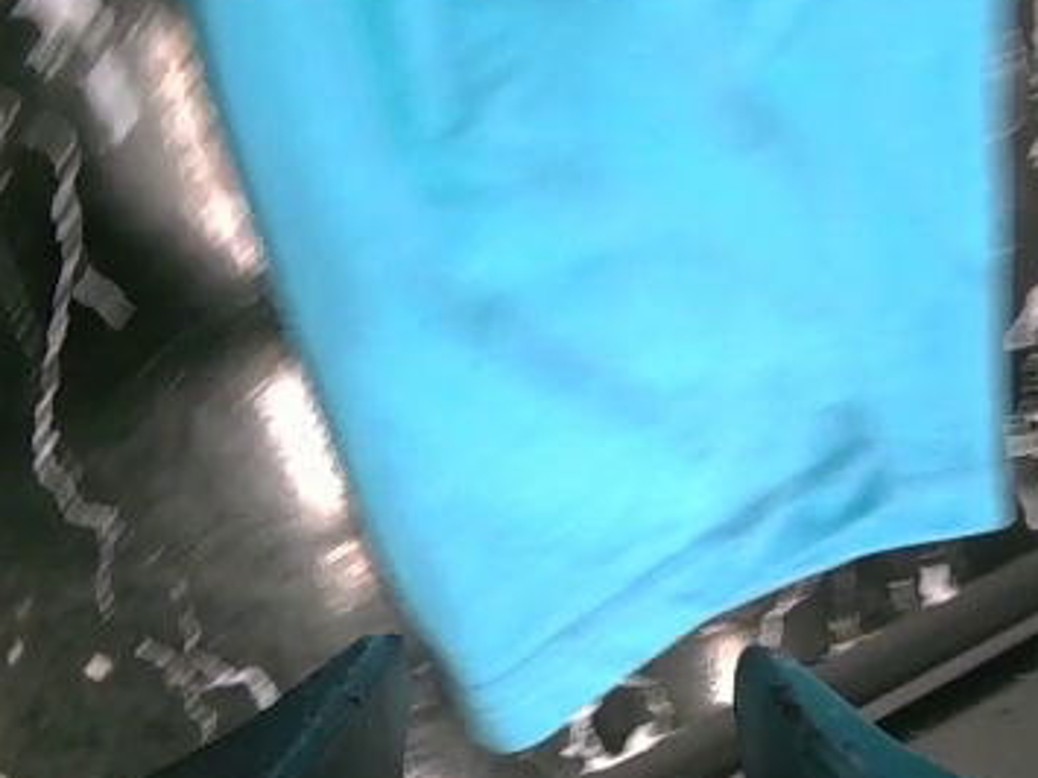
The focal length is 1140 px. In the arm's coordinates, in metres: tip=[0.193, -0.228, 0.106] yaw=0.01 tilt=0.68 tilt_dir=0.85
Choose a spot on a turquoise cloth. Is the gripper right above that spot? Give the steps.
Turquoise cloth: at (612, 106)
Spot straight below the gripper: (353, 473)
Gap right in the image: about 0.056 m
Gap up in the image: about 0.067 m
Image right, in the arm's axes = (cos(yaw), sin(yaw)) = (cos(0.01), sin(0.01)) = (1.000, 0.010)
Image up, in the arm's axes = (-sin(yaw), cos(yaw)) = (-0.010, 1.000)
Move = gap right * image right + gap up * image up = 0.056 * (1.000, 0.010) + 0.067 * (-0.010, 1.000) = (0.055, 0.068) m
New position = tip + move = (0.193, -0.228) + (0.055, 0.068) = (0.248, -0.160) m
Length of the move = sqrt(0.055^2 + 0.068^2) = 0.087 m
Lined up (within 0.02 m)? 0.087 >= 0.02, so no
